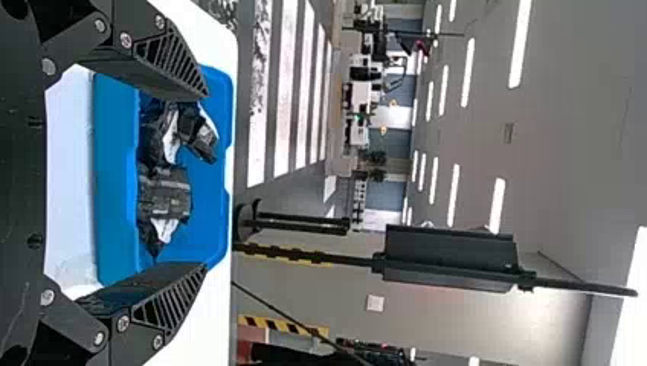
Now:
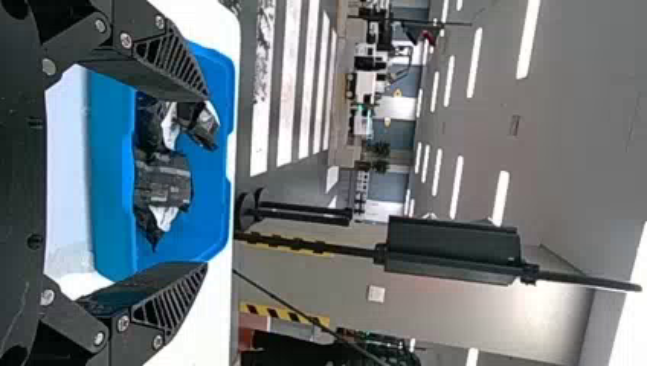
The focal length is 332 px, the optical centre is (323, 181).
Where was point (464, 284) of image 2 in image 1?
[463, 292]
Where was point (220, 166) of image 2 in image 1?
[219, 178]
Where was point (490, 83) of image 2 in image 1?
[484, 92]
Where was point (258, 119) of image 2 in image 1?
[255, 131]
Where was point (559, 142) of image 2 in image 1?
[552, 149]
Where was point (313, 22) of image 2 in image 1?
[309, 34]
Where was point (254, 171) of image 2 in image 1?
[251, 182]
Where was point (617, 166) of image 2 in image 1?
[610, 173]
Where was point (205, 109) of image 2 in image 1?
[204, 124]
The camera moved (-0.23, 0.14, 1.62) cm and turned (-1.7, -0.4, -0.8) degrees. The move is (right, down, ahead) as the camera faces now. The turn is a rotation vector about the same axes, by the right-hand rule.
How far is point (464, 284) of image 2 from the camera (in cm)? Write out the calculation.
In image 1: (463, 292)
Lens distortion: small
With the camera's turn undone = (463, 292) rotated by (1.7, 0.4, 0.8) degrees = (463, 283)
Shift in x = 463 - 464 = -1 px, too small to triangulate
Depth by eye ≈ 252.0 cm
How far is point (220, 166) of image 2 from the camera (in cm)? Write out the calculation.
In image 1: (219, 178)
Lens distortion: small
With the camera's turn undone = (219, 178) rotated by (1.7, 0.4, 0.8) degrees = (222, 167)
Shift in x = 222 - 220 = 2 px, too small to triangulate
Depth by eye ≈ 55.8 cm
